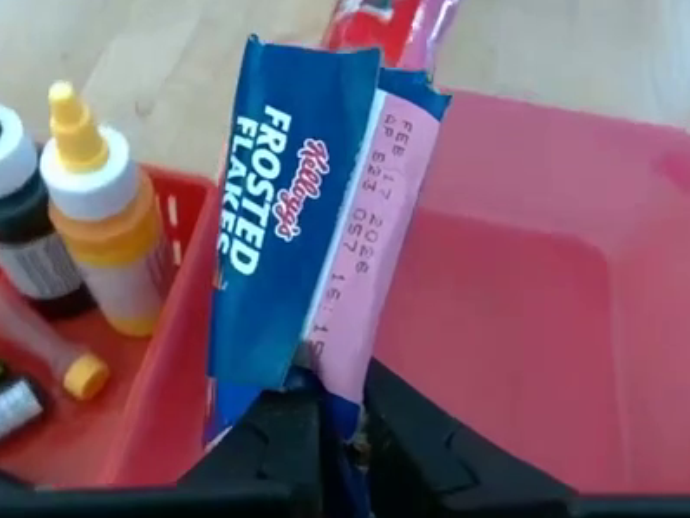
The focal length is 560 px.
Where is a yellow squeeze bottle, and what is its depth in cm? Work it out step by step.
Location: (106, 219)
Opposite edges: (60, 233), (149, 183)
Size in the image = √((149 - 60)² + (233 - 183)²) = 102 px
True size ≈ 3.2 cm
Depth = focal length × true size / size in the image = 560 × 3.2 / 102 = 17.6 cm
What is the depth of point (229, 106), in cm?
31.5
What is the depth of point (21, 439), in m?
0.216
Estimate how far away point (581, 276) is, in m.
0.260
